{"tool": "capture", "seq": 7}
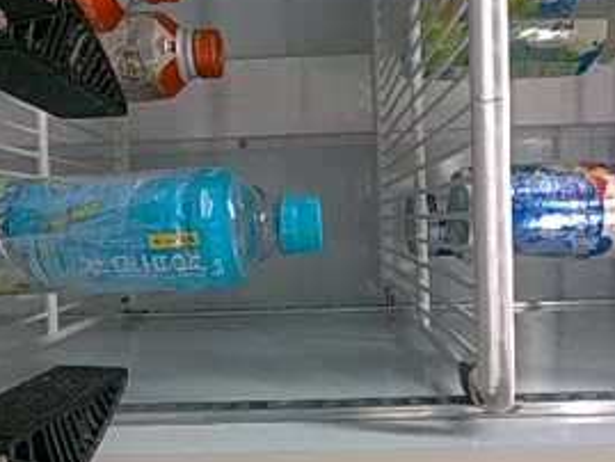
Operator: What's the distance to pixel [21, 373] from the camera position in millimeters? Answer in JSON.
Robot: {"value_mm": 319}
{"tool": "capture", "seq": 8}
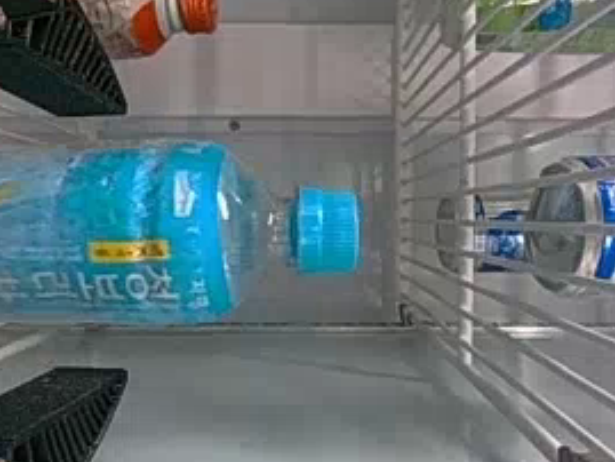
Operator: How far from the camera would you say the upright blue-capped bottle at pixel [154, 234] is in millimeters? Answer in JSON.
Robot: {"value_mm": 142}
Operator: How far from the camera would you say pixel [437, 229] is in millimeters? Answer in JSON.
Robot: {"value_mm": 347}
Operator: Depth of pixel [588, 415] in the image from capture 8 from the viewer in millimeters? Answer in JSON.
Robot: {"value_mm": 246}
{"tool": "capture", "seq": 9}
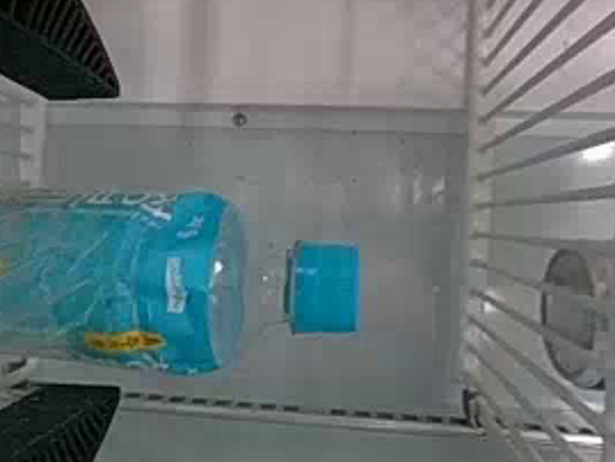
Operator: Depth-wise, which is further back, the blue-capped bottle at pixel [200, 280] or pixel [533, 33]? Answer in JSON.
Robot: {"value": "pixel [533, 33]"}
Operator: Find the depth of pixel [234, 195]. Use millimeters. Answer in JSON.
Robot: {"value_mm": 325}
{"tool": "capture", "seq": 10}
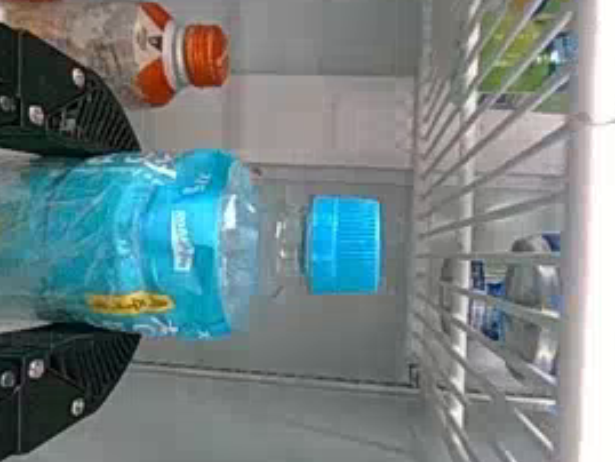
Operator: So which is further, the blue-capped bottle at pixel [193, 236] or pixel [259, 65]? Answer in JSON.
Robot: {"value": "pixel [259, 65]"}
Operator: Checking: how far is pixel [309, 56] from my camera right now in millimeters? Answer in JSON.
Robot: {"value_mm": 468}
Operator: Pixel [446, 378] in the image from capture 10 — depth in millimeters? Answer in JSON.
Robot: {"value_mm": 266}
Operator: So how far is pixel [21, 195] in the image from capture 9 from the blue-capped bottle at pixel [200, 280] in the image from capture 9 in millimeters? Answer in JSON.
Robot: {"value_mm": 76}
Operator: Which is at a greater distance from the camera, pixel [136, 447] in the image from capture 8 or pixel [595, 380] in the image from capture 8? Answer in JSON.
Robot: {"value": "pixel [595, 380] in the image from capture 8"}
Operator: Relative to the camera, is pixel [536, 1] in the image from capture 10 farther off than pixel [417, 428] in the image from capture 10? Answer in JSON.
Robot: {"value": false}
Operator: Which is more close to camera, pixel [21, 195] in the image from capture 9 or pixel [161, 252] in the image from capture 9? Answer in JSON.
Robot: {"value": "pixel [161, 252] in the image from capture 9"}
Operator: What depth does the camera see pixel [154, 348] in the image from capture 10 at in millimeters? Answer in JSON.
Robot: {"value_mm": 453}
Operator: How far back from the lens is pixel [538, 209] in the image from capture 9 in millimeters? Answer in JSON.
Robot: {"value_mm": 313}
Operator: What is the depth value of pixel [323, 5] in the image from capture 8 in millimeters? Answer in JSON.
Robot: {"value_mm": 456}
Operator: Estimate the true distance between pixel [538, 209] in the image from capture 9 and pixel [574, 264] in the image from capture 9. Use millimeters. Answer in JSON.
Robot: {"value_mm": 147}
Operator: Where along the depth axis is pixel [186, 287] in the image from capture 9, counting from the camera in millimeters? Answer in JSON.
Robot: {"value_mm": 144}
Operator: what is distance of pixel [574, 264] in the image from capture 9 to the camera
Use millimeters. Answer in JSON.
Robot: {"value_mm": 177}
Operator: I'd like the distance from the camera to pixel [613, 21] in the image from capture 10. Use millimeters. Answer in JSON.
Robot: {"value_mm": 109}
